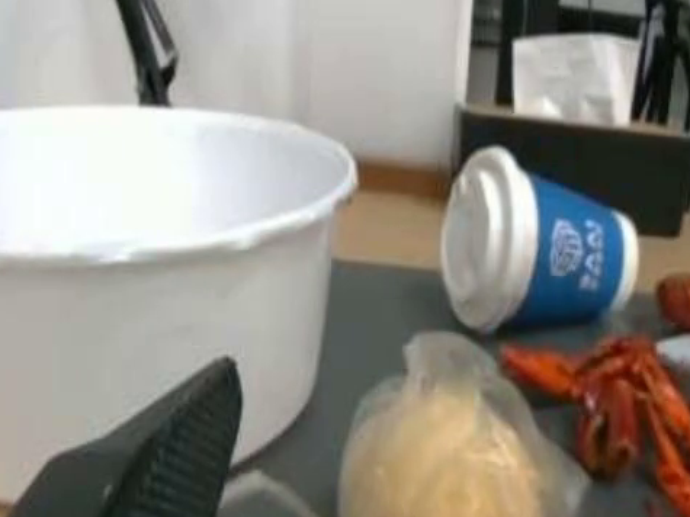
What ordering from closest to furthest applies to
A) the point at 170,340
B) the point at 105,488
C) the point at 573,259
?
the point at 105,488 → the point at 170,340 → the point at 573,259

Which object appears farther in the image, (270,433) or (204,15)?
(204,15)

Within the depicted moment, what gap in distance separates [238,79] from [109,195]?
1.153 ft

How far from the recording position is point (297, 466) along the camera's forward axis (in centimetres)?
32.5

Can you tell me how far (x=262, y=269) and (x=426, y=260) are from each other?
11.66 inches

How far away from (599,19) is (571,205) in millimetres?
2266

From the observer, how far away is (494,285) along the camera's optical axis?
41.6cm

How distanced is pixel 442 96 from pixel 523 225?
322mm

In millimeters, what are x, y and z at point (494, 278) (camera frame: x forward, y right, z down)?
(415, 90, 9)

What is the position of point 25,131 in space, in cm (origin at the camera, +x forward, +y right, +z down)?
(41.6, -16.9, -5.1)

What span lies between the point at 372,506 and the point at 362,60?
52.6cm

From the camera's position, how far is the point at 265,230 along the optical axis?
10.88 inches

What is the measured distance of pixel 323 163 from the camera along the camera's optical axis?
0.404 meters

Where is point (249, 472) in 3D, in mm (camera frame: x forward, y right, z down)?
(317, -40, 70)

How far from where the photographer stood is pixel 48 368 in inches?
10.81

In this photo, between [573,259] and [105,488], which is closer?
[105,488]

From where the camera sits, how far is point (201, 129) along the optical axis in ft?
1.490

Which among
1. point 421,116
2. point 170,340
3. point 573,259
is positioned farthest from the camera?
point 421,116

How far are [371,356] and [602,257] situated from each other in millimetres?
158

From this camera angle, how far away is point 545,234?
0.419 m

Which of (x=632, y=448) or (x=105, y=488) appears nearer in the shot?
(x=105, y=488)

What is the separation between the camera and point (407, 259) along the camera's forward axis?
564mm

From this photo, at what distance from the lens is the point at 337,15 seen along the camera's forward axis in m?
0.722
